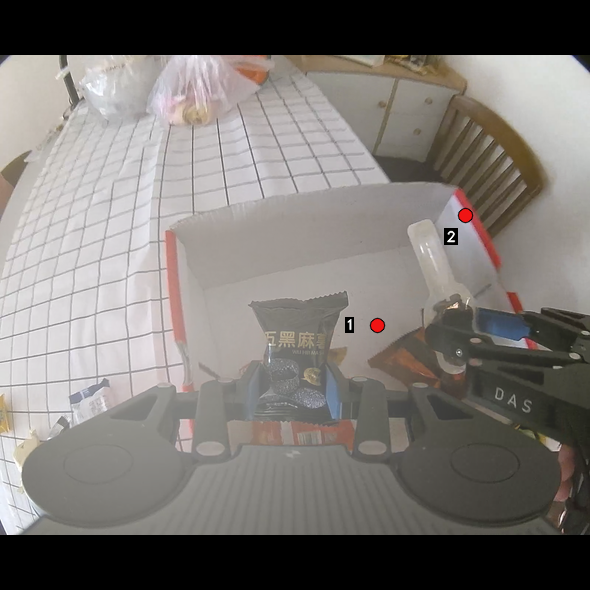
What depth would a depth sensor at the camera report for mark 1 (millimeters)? ~284 mm
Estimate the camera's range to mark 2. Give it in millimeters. ~227 mm
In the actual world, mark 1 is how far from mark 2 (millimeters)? ~149 mm
